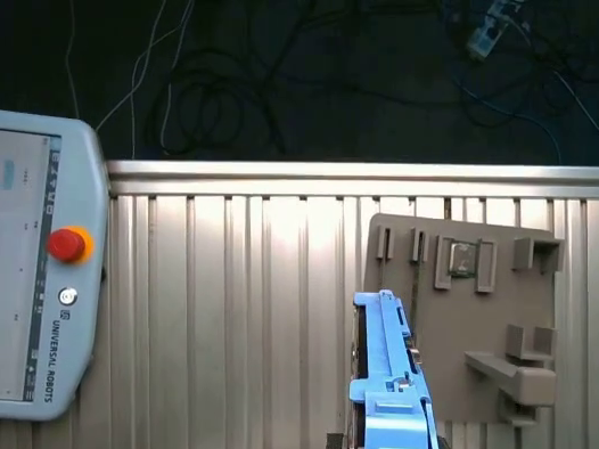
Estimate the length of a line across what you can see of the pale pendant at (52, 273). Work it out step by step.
Physical size ≈ 29.4 cm
Opposite edges: (52, 117), (52, 418)
Size in pixels = 418 - 117 = 301 px
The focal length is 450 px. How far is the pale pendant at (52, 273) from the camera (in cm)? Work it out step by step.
Depth = focal length × physical size / size in pixels = 450 × 29.4 / 301 = 44.0 cm
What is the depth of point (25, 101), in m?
1.299
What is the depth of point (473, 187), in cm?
50.5
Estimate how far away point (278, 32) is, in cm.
132.9
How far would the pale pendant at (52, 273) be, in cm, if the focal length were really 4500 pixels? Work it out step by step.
Depth = focal length × physical size / size in pixels = 4500 × 29.4 / 301 = 439.5 cm
